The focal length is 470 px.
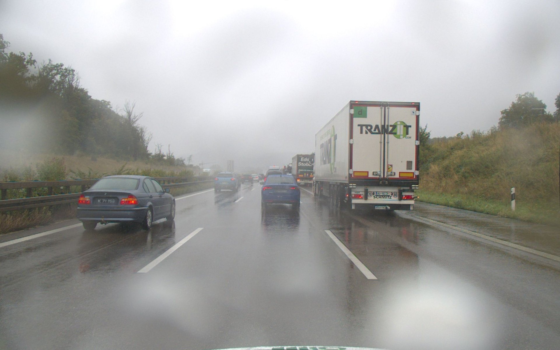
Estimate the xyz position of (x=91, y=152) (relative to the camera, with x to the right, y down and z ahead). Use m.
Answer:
(-4.74, -0.46, 11.55)

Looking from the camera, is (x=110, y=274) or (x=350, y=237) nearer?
(x=110, y=274)

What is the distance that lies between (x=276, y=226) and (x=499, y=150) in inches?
788

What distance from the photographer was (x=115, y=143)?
11.6 m

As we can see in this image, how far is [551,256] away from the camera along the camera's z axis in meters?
9.11

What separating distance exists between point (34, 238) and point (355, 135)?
1069 centimetres

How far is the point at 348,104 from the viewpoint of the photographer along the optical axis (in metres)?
17.3

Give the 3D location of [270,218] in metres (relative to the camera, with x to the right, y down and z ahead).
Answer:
(-0.62, 1.89, 20.27)

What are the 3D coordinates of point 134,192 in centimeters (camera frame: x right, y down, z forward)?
(-370, 47, 1163)

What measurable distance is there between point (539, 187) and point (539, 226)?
27.5 feet

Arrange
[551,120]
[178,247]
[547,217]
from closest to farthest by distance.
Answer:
1. [178,247]
2. [547,217]
3. [551,120]

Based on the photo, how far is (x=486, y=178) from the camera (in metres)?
29.9

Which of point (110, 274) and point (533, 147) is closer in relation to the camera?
point (110, 274)

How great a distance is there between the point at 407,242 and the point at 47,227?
8.40 m

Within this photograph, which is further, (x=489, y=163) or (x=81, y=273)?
(x=489, y=163)

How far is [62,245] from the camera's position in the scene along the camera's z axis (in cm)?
1127

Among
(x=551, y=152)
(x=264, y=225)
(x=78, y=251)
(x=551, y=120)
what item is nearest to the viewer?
(x=78, y=251)

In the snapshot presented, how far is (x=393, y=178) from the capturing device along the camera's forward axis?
17.1m

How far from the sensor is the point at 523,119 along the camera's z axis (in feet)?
139

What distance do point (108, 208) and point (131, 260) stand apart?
132cm

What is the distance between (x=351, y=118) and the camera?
17008 mm

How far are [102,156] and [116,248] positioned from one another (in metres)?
2.14

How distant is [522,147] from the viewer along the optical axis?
3009cm
